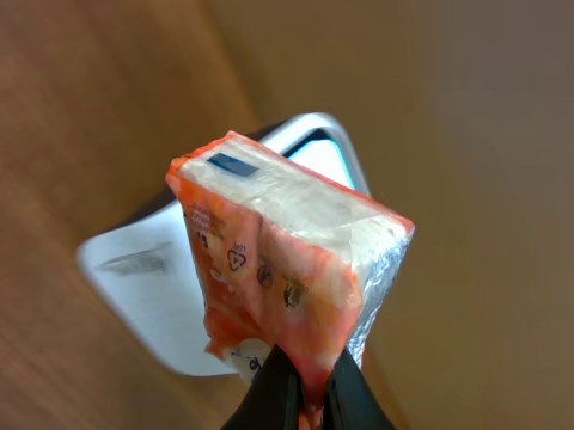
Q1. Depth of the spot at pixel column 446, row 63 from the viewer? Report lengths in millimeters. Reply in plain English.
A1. The camera sees the spot at pixel column 446, row 63 at a depth of 229 millimeters.

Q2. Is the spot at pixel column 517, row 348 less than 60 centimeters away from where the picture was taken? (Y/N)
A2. Y

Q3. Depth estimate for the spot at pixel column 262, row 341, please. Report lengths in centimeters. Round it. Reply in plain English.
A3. Seen from the camera, the spot at pixel column 262, row 341 lies at a depth of 9 centimeters.

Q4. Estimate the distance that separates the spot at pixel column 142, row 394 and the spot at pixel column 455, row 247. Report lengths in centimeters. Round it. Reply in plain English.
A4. The segment joining the spot at pixel column 142, row 394 and the spot at pixel column 455, row 247 has a length of 24 centimeters.

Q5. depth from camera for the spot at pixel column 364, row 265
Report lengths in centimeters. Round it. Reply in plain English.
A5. The spot at pixel column 364, row 265 has a depth from the camera of 7 centimeters.

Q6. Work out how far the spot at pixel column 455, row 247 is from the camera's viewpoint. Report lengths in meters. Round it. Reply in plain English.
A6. The spot at pixel column 455, row 247 appears at a camera distance of 0.30 meters.

